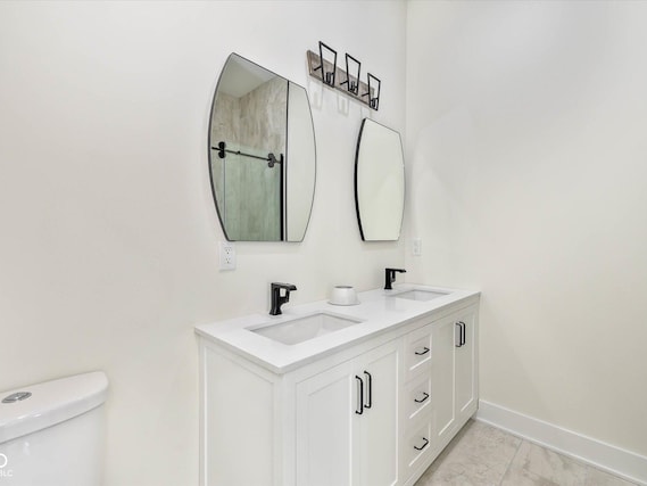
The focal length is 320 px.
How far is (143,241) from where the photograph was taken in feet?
3.74

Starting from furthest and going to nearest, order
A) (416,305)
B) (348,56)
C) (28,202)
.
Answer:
(348,56) → (416,305) → (28,202)

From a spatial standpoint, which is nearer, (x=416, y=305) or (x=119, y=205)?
(x=119, y=205)

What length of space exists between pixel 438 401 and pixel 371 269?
0.85 metres

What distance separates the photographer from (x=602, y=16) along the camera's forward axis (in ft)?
5.43

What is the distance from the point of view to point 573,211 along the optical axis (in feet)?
5.70

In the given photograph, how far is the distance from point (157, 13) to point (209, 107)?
35 centimetres

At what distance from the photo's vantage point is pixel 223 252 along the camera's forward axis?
1.35 metres

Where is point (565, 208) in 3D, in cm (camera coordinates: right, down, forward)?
(134, -19, 176)

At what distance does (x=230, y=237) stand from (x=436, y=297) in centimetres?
138

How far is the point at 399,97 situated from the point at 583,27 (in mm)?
1074

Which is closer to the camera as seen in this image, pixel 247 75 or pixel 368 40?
pixel 247 75

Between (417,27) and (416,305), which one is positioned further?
(417,27)

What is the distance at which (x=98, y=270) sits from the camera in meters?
1.05

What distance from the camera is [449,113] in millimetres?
2217

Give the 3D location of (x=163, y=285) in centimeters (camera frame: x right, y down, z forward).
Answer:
(-60, 16, 119)

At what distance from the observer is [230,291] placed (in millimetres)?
1375

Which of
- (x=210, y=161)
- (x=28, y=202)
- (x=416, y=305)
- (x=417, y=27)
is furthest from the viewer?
(x=417, y=27)

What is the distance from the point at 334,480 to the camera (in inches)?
41.4

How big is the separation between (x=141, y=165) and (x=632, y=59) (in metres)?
2.31

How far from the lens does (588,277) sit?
5.57 ft

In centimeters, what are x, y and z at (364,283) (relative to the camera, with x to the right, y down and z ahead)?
(27, 27, 207)

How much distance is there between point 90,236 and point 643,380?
8.14ft
